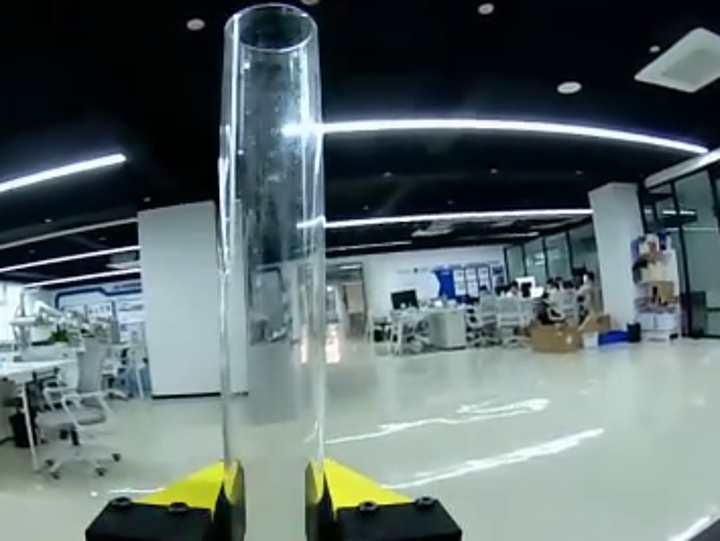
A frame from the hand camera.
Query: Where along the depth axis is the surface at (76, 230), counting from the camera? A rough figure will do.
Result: ~4.82 m
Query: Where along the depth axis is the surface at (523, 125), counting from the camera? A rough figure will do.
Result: ~4.01 m
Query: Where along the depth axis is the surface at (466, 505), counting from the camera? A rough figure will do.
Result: ~1.90 m
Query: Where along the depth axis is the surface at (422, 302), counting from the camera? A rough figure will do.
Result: ~6.19 m
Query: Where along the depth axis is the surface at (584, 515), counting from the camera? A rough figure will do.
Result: ~1.59 m
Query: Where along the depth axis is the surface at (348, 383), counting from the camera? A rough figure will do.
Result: ~4.82 m
